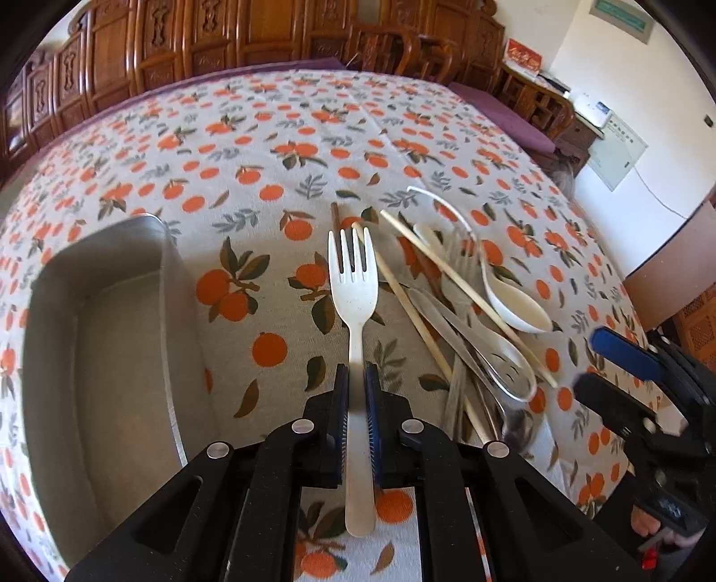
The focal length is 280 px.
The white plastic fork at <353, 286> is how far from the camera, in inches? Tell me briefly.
It's about 6.0 inches away.

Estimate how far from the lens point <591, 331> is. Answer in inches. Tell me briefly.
Approximately 8.2 inches.

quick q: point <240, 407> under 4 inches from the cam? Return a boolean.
false

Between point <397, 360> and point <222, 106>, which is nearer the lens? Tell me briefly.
Should be point <397, 360>.

